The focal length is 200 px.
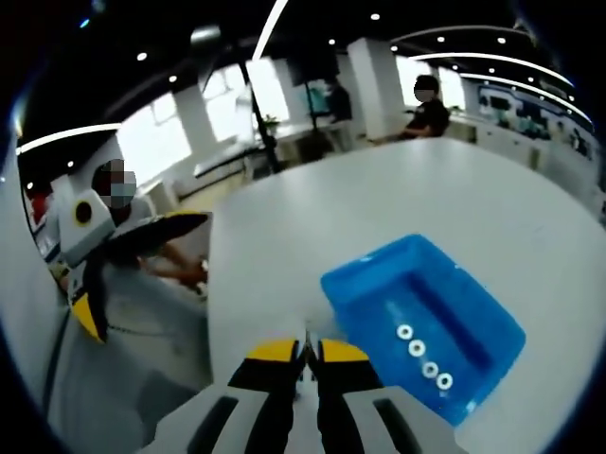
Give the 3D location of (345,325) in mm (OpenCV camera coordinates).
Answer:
(40, 86, 190)

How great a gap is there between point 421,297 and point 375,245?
4.28 inches

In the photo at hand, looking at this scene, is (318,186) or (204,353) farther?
(318,186)

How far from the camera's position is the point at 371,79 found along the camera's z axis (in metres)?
2.57

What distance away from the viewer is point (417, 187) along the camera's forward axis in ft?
1.27

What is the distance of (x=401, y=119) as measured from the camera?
3.06 metres

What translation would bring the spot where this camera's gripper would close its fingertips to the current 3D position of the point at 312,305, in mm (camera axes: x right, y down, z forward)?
(4, 11, 96)

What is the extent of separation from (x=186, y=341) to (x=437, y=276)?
0.30m

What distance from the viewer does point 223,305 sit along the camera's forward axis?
24.8cm

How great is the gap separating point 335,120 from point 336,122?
53 mm

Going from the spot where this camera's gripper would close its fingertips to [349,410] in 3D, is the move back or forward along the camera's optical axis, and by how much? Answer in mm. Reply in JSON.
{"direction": "back", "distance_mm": 81}

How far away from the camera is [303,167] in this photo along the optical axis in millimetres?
655

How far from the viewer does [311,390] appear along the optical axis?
0.470 ft

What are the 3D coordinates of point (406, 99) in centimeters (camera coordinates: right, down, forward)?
(217.3, -306.6, 311.7)

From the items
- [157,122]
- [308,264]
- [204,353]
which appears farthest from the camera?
[157,122]

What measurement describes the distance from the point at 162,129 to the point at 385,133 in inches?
171.09

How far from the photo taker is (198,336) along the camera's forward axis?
0.21 m

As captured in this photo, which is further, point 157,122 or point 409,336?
point 157,122

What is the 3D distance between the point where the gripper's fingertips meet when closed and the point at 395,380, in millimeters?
95

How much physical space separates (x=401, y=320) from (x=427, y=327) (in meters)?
0.03

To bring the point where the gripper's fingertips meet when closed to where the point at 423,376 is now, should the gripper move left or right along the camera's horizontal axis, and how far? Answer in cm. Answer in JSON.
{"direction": "right", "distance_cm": 9.9}

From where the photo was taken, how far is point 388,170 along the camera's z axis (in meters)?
0.49

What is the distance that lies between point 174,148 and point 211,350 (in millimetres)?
4258

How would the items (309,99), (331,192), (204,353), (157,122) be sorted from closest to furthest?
(204,353)
(331,192)
(309,99)
(157,122)

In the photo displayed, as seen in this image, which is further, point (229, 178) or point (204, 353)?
point (229, 178)

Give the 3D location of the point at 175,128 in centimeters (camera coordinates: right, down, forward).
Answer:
(-254.3, -221.5, 283.1)

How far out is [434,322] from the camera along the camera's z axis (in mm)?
161
